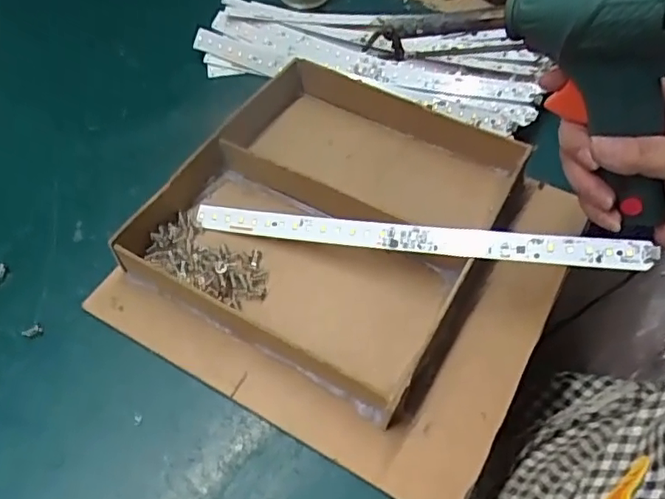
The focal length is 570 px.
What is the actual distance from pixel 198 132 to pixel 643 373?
0.680 metres

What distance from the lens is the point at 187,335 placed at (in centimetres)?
35.9

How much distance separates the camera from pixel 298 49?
1.695ft

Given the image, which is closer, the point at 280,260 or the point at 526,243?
the point at 526,243

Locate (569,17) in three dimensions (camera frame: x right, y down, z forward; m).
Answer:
(0.123, -0.121, 0.306)

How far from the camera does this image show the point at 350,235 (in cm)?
38.3

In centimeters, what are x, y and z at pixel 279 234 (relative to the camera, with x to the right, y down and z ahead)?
(-3.7, -1.0, 39.4)

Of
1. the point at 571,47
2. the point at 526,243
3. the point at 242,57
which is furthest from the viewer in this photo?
the point at 242,57

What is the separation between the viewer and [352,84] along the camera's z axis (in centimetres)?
46.4

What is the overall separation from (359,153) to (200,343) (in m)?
0.194

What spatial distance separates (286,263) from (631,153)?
0.699ft

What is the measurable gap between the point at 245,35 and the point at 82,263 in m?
0.266

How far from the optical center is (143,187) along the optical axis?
1.412 ft

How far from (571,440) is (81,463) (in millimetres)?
303

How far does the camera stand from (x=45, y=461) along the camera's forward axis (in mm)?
314

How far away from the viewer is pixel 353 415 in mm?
330

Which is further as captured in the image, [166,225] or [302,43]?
[302,43]

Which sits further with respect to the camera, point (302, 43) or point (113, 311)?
point (302, 43)

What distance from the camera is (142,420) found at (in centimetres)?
32.8

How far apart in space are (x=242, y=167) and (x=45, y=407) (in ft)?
0.682

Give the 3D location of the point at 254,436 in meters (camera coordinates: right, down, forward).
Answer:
(-0.044, 0.106, 0.323)

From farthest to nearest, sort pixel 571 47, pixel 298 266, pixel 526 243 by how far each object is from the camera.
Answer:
pixel 298 266
pixel 526 243
pixel 571 47

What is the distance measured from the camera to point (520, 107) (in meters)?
0.463
